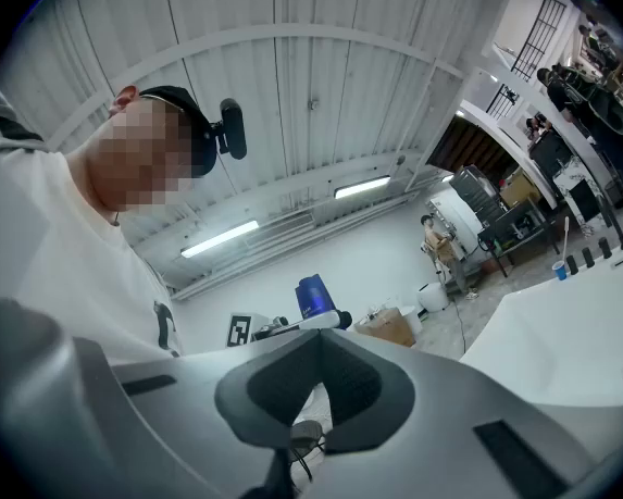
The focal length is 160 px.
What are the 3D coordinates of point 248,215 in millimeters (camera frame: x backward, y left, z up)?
(-2462, 984, 520)

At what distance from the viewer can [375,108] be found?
166.0 cm

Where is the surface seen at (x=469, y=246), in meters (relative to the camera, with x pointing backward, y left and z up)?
(-3.494, -4.415, 0.070)

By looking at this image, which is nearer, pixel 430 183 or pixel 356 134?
pixel 356 134

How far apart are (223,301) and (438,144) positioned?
18.210 feet

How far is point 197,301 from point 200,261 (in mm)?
950

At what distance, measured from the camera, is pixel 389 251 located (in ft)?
11.567

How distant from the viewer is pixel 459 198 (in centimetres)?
413.1

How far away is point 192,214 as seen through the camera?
64.86 inches

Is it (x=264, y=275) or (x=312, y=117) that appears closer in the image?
(x=312, y=117)

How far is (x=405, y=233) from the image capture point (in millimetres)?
3733

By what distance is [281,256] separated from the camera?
3.382 metres

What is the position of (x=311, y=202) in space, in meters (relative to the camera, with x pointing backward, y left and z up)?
(-2.817, 0.005, 0.818)

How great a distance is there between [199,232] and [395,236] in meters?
3.985

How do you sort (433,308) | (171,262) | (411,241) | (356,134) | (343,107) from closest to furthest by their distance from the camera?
(343,107) < (356,134) < (171,262) < (433,308) < (411,241)

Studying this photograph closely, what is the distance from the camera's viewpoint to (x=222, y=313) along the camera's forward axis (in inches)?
116.93

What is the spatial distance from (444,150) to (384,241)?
2.510 meters

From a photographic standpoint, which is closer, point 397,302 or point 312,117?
point 312,117

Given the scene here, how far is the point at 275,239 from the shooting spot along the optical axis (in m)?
2.959

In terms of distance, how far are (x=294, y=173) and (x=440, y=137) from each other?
293.7 centimetres

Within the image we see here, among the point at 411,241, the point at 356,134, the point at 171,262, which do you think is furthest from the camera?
the point at 411,241

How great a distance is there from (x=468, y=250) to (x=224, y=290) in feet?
20.211

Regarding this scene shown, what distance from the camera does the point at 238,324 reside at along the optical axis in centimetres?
24.0
